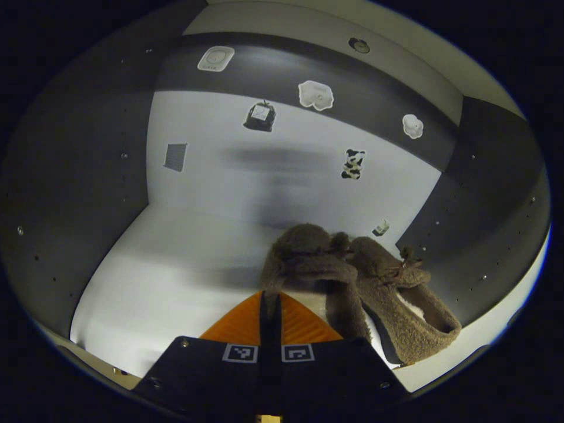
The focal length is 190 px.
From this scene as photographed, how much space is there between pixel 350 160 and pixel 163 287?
0.293 meters

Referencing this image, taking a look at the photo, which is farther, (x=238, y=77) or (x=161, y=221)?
(x=161, y=221)

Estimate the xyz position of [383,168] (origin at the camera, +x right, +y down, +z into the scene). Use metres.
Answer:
(0.158, -0.075, 0.256)

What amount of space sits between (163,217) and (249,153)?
16.6 centimetres

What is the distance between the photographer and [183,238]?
0.221m

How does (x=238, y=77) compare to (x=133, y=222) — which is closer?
(x=238, y=77)

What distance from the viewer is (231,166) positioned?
239 millimetres

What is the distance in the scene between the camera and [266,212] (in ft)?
0.937

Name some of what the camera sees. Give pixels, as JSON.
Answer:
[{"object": "fuzzy brown shoe", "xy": [306, 258]}]

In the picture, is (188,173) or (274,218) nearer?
(188,173)

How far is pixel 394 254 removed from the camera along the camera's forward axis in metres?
0.341

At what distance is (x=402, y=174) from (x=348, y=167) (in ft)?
0.346

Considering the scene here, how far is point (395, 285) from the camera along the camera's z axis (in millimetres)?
161

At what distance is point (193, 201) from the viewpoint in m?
0.263

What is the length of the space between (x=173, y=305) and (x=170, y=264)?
0.059 m

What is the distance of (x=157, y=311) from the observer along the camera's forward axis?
12.4 centimetres

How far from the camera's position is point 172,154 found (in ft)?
0.710

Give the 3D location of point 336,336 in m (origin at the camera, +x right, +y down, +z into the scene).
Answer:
(0.030, 0.075, 0.076)
